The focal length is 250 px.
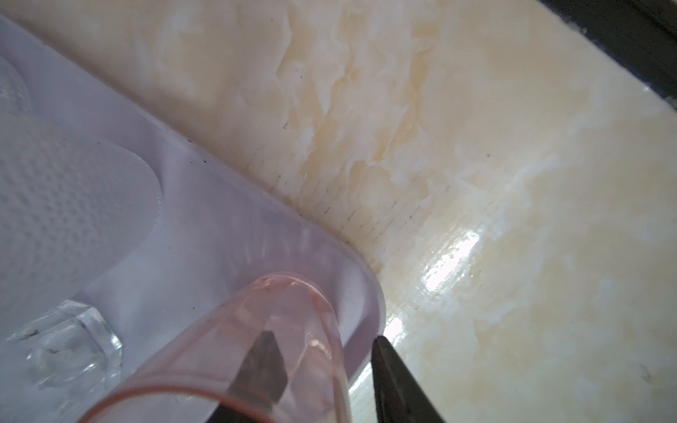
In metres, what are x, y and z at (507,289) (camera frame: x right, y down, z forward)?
(0.079, 0.034, 0.127)

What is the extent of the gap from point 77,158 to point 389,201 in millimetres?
125

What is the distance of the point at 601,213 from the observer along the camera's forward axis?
12.0cm

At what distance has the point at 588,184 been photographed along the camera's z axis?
0.387 ft

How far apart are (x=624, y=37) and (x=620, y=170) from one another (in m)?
0.050

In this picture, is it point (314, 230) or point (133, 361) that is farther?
point (133, 361)

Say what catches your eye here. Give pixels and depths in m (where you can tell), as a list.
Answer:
- pink glass (212,344)
- tray (212,210): 0.125 m

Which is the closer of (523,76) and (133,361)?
(523,76)

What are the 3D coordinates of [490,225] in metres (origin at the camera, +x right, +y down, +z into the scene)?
(0.070, 0.006, 0.123)

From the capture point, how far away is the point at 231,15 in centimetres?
11.3

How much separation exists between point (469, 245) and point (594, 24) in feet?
0.318

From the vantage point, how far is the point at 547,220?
12.1cm

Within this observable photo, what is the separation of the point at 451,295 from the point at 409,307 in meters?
0.021

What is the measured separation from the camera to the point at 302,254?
12.6cm

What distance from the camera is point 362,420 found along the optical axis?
143mm

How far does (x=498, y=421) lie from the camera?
13.9 centimetres

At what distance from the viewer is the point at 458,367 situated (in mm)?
135
